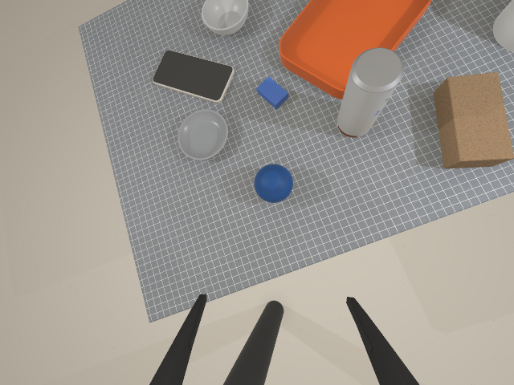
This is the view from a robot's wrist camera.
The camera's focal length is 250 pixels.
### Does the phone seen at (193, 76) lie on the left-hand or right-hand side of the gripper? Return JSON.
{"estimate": "left"}

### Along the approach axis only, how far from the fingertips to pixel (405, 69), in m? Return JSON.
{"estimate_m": 0.301}

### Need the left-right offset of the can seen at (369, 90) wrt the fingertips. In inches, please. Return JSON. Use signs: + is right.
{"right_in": 4.1}

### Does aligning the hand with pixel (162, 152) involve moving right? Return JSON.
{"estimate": false}

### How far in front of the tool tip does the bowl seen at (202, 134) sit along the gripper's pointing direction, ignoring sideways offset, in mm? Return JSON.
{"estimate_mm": 310}

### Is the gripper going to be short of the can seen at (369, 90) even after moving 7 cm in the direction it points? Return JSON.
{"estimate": true}

